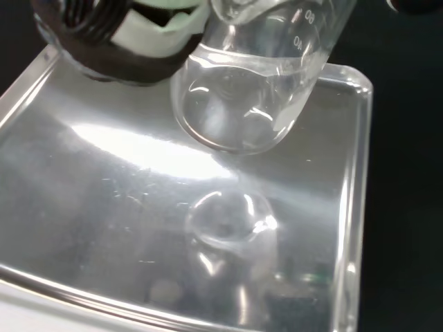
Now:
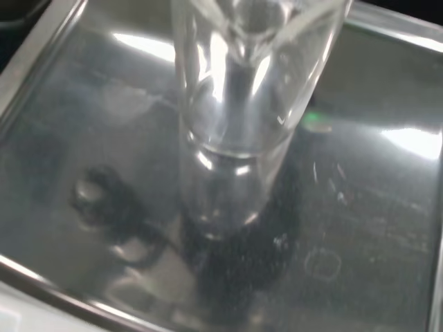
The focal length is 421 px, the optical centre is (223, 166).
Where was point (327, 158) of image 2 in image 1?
[249, 164]
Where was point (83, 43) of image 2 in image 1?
[50, 95]
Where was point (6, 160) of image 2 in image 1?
out of view
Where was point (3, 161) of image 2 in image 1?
out of view
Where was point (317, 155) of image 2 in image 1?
[241, 163]
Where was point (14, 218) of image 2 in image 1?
out of view
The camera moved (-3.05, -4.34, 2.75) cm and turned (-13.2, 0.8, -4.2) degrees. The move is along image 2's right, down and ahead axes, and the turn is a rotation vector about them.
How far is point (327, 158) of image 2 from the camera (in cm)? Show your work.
Same point in image 1: (249, 164)
Lens distortion: small
Without the rotation = (249, 164) rotated by (13.2, -0.8, 4.2) degrees = (247, 67)
Shift in y = 67 - 158 = -91 px
Pixels from centre = 67 - 166 = -99 px
Depth = (focal length · move down - pixels from centre · move ahead) / shift = (421 · (-4.34) - (-99) · 2.75) / (-91) = (-1827.14 - (-272.25)) / (-91) = -1554.89 / (-91) = 17.1 cm
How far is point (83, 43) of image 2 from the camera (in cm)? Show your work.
Same point in image 1: (50, 95)
Lens distortion: small
Without the rotation = (50, 95) rotated by (13.2, -0.8, 4.2) degrees = (40, -26)
Shift in y = -26 - 43 = -69 px
Pixels from centre = -26 - 166 = -192 px
Depth = (focal length · move down - pixels from centre · move ahead) / shift = (421 · (-4.34) - (-192) · 2.75) / (-69) = (-1827.14 - (-528)) / (-69) = -1299.14 / (-69) = 18.8 cm
